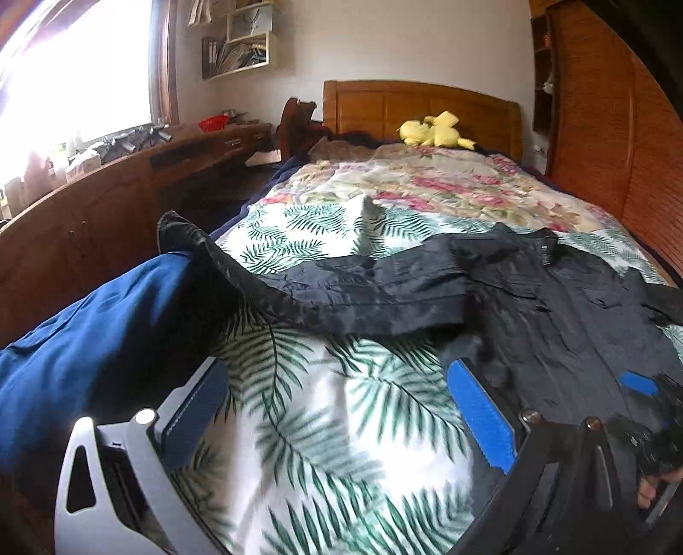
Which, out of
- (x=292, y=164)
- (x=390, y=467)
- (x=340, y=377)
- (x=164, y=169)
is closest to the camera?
(x=390, y=467)

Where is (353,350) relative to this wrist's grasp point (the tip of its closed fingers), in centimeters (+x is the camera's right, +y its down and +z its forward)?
(1.4, 2.9, 11.5)

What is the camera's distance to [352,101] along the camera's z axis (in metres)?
1.47

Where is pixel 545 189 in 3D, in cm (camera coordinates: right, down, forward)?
(95.0, -43.4, 86.4)

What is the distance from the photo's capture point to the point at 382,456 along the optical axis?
0.17 m

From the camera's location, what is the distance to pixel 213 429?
0.18 meters

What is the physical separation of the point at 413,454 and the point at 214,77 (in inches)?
87.74

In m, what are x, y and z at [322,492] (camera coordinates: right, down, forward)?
(-0.012, 0.147, 0.142)

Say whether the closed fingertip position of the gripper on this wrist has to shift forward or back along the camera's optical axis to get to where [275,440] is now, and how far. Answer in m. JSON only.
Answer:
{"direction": "forward", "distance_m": 0.042}

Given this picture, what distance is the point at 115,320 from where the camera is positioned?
0.532 feet

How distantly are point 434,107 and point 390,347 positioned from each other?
1794 mm

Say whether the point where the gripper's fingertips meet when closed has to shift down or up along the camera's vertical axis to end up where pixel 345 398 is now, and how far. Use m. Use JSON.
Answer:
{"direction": "down", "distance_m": 0.063}

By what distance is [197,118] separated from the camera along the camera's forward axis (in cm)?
137.5

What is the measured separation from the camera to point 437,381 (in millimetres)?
220

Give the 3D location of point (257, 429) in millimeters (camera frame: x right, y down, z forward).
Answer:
(-64, 115, 176)

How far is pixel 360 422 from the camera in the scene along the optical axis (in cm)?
19.0

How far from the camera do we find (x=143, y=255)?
0.79m

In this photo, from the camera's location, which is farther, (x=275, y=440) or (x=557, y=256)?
(x=557, y=256)

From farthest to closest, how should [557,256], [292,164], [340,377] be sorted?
1. [292,164]
2. [557,256]
3. [340,377]

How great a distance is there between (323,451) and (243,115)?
221.4cm

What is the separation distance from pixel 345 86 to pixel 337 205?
1.43 meters

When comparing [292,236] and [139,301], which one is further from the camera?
[292,236]

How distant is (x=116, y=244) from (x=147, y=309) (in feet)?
2.52

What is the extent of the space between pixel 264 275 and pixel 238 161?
131.5cm

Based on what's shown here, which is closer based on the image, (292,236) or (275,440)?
(275,440)

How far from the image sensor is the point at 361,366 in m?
0.23

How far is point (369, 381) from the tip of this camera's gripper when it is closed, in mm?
107
